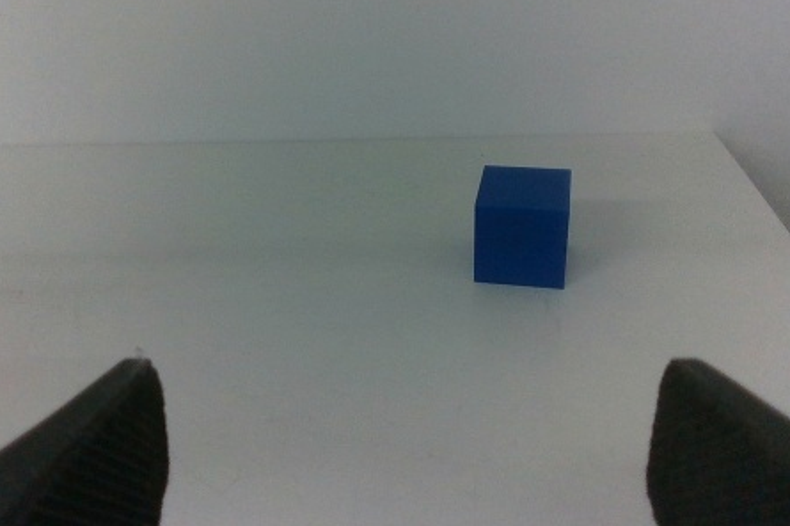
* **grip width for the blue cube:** 4.8 centimetres.
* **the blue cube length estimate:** 6.8 centimetres.
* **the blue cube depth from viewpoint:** 44.1 centimetres.
